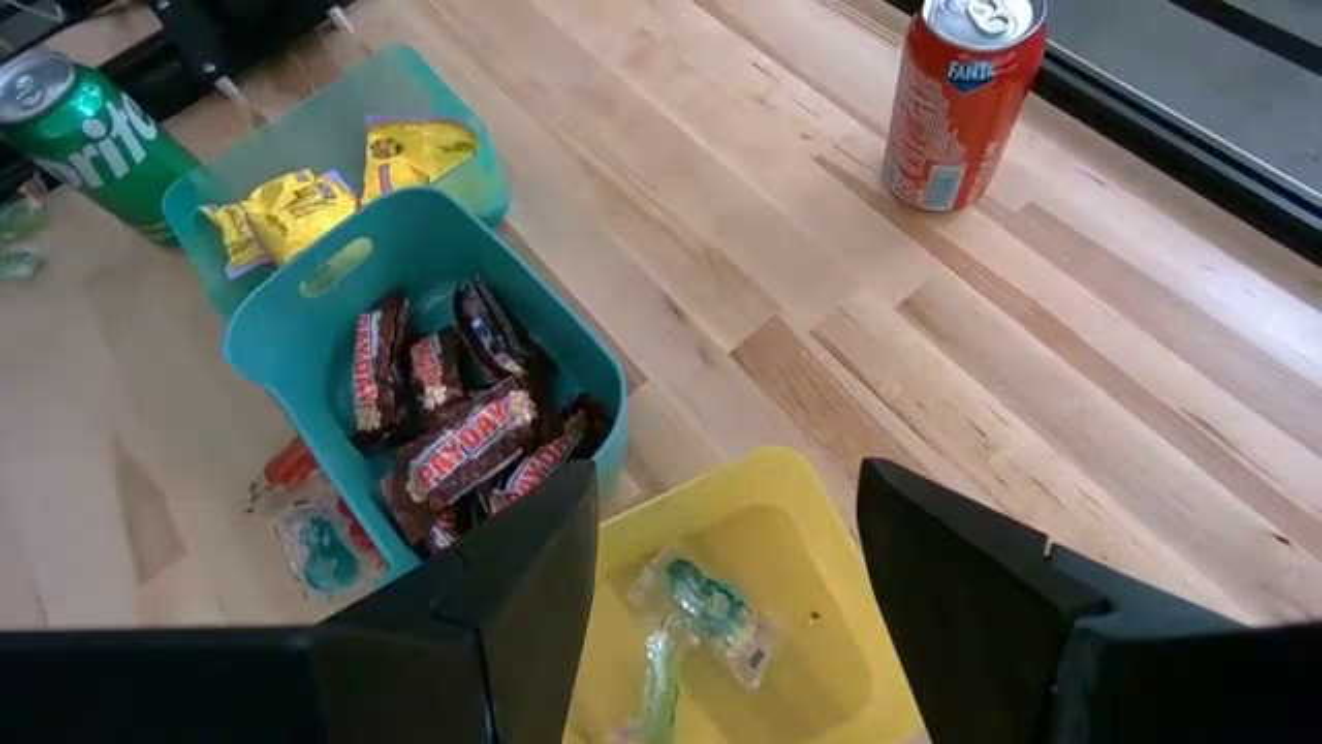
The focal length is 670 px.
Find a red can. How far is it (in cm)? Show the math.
Location: (976, 42)
Endpoints: (896, 88), (1018, 111)
Size in the image = sqrt((1018 - 896)^2 + (111 - 88)^2) = 124 px
Real size: about 6.1 cm
Distance = focal length * real size / size in the image = 670 * 6.1 / 124 = 33.0 cm
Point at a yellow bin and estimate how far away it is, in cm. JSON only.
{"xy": [750, 517], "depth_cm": 35.5}
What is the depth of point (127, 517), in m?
0.402
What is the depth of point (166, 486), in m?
0.407
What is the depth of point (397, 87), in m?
0.453
